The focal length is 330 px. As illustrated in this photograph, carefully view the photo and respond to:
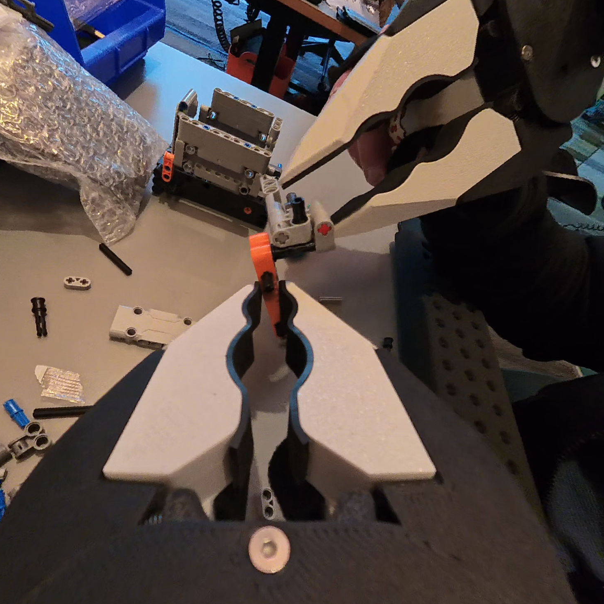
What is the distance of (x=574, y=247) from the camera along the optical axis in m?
0.352

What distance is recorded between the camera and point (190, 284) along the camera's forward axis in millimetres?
246

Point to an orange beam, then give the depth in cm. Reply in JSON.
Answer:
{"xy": [264, 265], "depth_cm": 13.3}

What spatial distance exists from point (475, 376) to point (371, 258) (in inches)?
5.92

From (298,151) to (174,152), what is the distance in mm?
198

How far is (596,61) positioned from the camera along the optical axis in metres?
0.170

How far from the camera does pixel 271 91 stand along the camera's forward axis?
1.823 m

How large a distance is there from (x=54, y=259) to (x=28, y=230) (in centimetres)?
3.0

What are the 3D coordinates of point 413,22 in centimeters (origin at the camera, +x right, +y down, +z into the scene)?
(4.0, -10.3, 13.5)

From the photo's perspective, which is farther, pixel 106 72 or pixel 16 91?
pixel 106 72

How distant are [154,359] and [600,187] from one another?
478.1 centimetres

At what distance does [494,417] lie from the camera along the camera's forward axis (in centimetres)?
26.5

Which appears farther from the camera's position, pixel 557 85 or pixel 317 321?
pixel 557 85

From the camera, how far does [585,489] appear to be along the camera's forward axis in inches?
10.50

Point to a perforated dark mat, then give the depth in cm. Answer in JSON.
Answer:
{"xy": [455, 352], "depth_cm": 29.1}

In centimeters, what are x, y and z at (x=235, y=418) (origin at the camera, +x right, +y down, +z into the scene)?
(-1.5, 2.6, 7.1)

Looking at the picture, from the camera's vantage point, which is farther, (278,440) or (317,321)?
(278,440)

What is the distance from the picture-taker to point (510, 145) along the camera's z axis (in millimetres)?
159

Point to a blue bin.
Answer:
(116,8)

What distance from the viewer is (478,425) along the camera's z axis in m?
0.256
